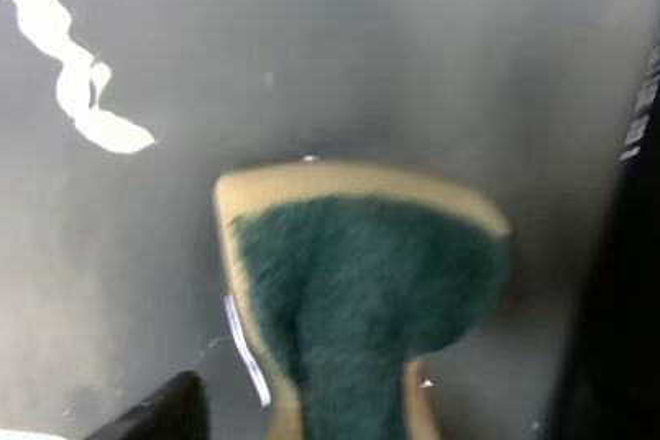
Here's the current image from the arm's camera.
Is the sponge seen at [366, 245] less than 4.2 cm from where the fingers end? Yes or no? yes
